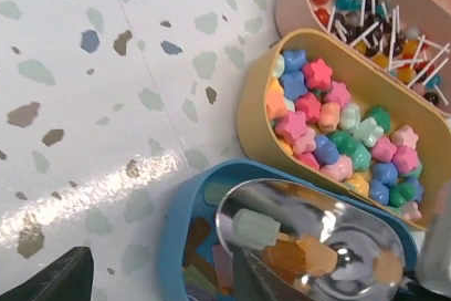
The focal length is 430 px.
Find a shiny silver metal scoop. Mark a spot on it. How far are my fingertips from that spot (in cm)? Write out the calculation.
Where the fingertips would meet: pixel (161, 257), depth ≈ 14.8 cm
Shiny silver metal scoop: pixel (334, 251), depth ≈ 26.1 cm
Forward = object depth - fingertip depth = 26.1 - 14.8 = 11.3 cm
Right of the fingertips ≈ 9.9 cm
Down from the fingertips ≈ 1.5 cm
Straight-line distance = √(forward² + right² + down²) = √(11.3² + 9.9² + 1.5²) = 15.1 cm
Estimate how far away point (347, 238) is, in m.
0.261
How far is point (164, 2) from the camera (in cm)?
30.4
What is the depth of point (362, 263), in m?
0.259
